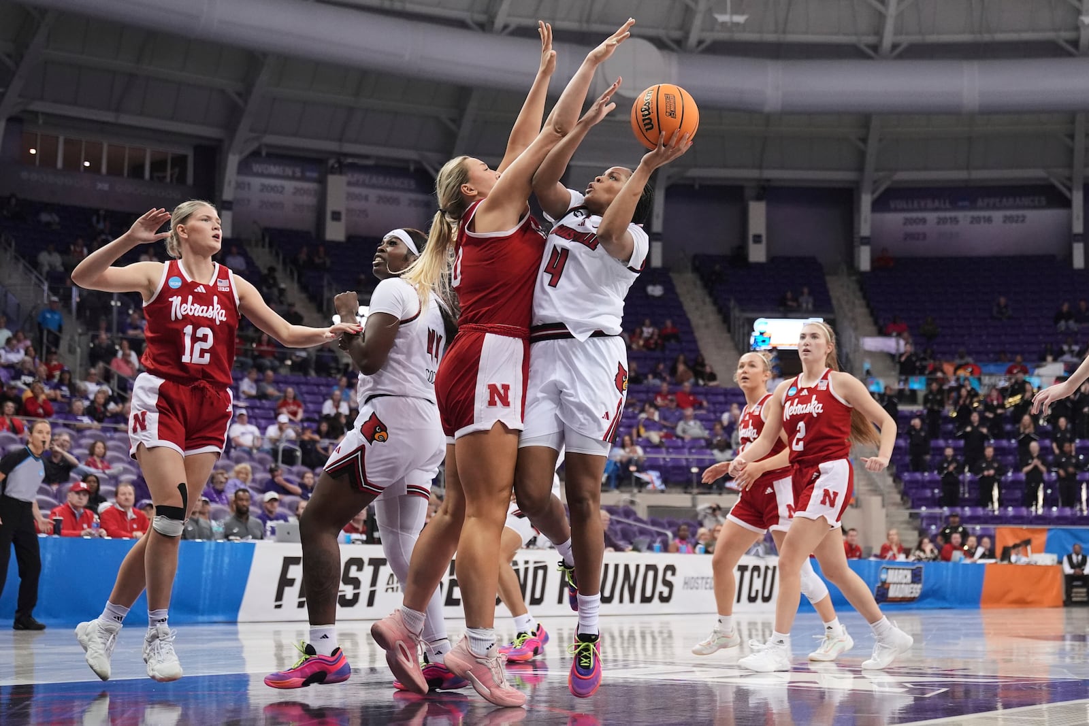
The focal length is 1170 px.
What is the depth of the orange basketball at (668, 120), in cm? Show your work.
Opposite edges: (630, 116), (699, 117)
Physical size ≈ 29.4 cm
Size in the image = sqrt((699 - 630)^2 + (117 - 116)^2) = 69 px
Depth = focal length * physical size / size in the image = 1170 * 29.4 / 69 = 498.5 cm
